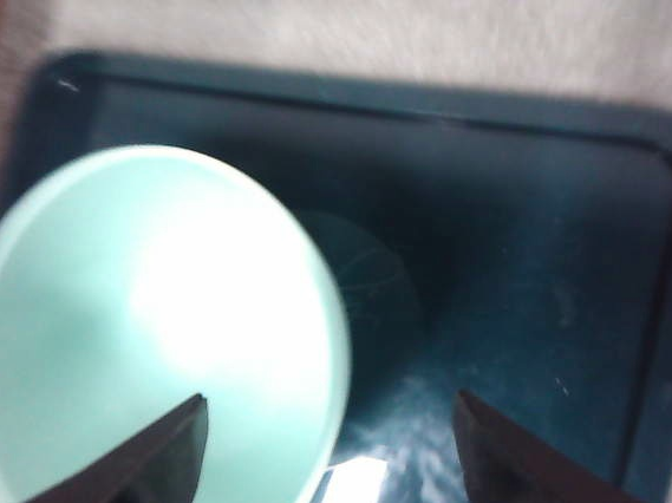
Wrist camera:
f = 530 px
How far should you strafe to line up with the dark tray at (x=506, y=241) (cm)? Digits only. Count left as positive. -5.6
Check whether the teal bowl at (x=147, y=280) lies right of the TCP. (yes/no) no
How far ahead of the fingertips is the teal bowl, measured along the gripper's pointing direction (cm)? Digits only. 7.4
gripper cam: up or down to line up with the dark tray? up
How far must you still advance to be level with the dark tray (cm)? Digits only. 5.9
